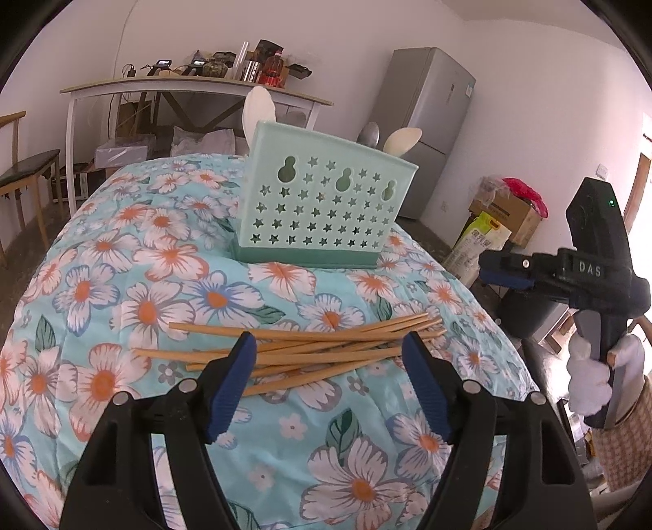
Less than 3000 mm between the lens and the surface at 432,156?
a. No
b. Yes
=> b
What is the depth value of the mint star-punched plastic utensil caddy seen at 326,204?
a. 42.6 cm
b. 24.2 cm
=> b
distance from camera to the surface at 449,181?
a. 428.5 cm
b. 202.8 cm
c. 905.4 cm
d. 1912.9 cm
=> b
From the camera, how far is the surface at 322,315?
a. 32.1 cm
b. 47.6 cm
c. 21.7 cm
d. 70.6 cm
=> c
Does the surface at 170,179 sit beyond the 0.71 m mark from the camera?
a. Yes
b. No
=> b
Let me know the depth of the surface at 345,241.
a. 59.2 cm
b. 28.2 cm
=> b
